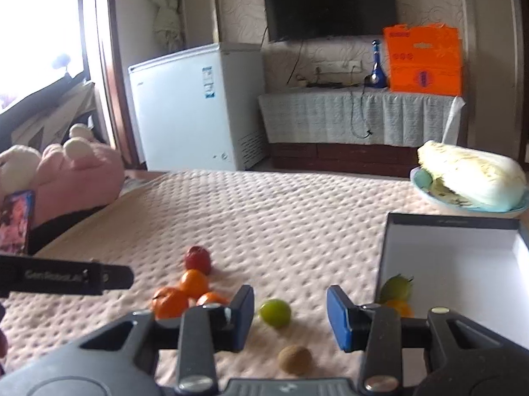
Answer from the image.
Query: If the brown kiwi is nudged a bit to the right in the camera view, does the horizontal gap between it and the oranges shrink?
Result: No
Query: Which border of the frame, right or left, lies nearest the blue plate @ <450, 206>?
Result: Right
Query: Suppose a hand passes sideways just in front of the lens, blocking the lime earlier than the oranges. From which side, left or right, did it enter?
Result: Right
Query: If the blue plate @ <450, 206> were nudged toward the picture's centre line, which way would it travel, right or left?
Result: Left
